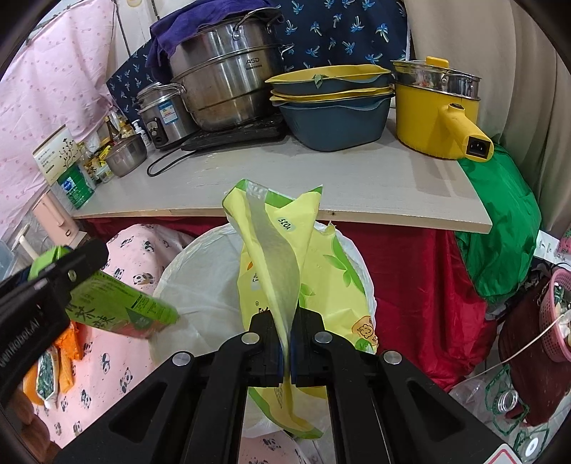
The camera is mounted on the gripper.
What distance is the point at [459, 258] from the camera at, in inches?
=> ~14.8 in
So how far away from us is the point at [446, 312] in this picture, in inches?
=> ~15.6 in
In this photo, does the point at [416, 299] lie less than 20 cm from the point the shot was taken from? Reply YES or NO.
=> NO
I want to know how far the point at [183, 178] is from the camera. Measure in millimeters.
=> ~432 mm
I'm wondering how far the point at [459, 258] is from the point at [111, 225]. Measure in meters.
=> ~1.125 m
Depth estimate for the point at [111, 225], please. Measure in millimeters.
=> ~679 mm
